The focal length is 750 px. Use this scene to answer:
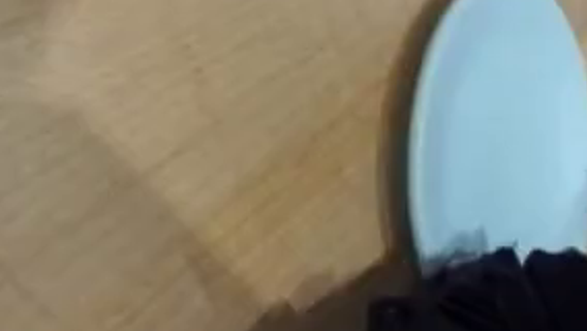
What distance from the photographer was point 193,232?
14.2 centimetres

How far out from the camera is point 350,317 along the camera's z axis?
17.6 cm

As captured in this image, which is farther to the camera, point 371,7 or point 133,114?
point 371,7

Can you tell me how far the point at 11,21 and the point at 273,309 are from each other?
76 millimetres

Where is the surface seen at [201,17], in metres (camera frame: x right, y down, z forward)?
(-0.017, -0.027, 0.143)

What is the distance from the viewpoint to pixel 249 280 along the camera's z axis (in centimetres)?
15.2

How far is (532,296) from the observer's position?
164 mm

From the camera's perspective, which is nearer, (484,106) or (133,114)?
(133,114)

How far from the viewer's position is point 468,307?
164 mm

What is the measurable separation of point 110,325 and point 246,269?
32 millimetres

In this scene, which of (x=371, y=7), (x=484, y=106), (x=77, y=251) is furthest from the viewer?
(x=484, y=106)

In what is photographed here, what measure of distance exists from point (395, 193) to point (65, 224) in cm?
9.1

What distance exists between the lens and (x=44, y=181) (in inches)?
4.74

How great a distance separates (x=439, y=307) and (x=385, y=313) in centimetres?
1.3

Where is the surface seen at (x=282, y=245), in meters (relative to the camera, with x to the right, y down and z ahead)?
(-0.002, 0.017, 0.159)

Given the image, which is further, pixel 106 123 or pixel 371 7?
pixel 371 7

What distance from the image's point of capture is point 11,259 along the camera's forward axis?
0.381 feet

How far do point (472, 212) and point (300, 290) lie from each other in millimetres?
67

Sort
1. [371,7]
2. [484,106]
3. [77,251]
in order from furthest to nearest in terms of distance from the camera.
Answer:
[484,106]
[371,7]
[77,251]

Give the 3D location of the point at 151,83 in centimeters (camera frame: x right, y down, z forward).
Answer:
(-2.5, -1.4, 13.5)

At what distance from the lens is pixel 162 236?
0.137 metres

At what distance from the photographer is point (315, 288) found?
16.7 cm

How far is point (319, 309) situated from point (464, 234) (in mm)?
56
